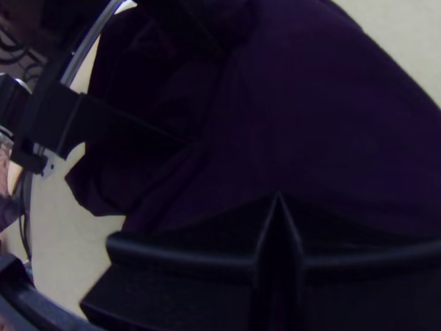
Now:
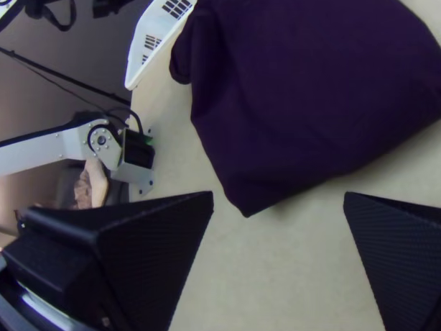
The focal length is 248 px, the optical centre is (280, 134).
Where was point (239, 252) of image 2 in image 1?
hidden
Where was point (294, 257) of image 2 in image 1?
hidden
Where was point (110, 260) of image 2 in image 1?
on the gripper
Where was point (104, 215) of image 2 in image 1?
on the gripper
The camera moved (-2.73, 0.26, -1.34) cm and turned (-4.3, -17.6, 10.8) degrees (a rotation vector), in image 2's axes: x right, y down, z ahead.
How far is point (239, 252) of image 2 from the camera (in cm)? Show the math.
In image 1: hidden, so can't triangulate
Depth by eye ≈ 21.7 cm
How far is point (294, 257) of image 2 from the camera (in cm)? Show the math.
In image 1: hidden, so can't triangulate
Depth by eye ≈ 18.6 cm
